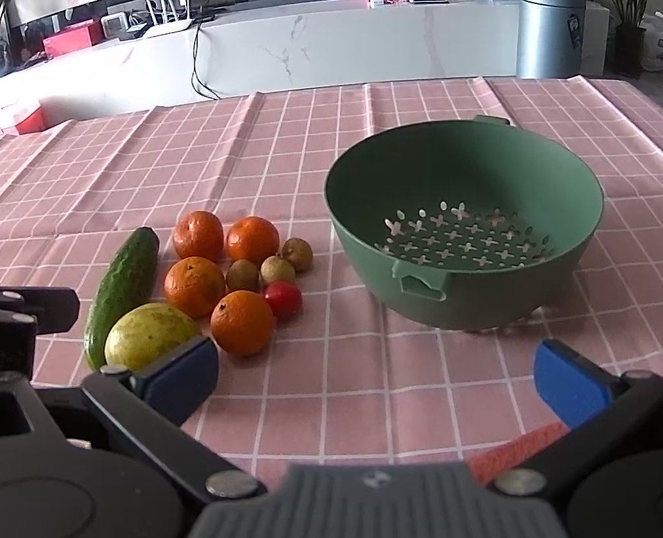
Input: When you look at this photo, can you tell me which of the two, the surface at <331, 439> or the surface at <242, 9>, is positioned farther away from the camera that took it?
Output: The surface at <242, 9>
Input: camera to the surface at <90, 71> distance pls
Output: 1706 millimetres
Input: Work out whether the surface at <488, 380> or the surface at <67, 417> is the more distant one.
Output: The surface at <488, 380>
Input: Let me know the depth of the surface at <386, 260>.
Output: 264 millimetres
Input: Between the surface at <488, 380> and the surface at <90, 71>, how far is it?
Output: 1980 millimetres
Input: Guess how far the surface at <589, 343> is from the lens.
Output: 294 millimetres
